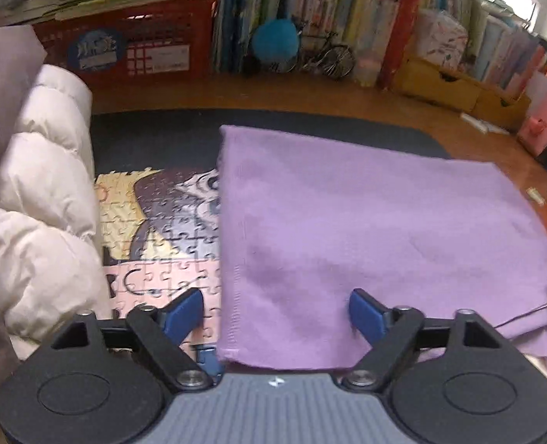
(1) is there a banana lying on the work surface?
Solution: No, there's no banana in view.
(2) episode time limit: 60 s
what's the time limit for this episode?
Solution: 60 s
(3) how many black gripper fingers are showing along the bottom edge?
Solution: two
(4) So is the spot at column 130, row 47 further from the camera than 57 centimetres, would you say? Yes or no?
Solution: no
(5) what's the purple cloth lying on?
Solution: It's lying on a dark mat.
